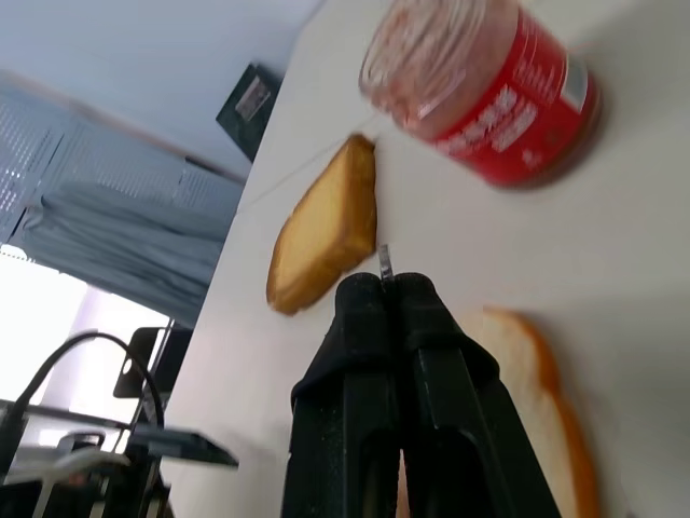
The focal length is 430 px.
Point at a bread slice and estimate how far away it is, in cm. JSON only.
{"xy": [327, 236], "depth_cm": 29.0}
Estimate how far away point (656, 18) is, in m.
0.158
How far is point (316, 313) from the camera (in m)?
0.311
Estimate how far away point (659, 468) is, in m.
0.108
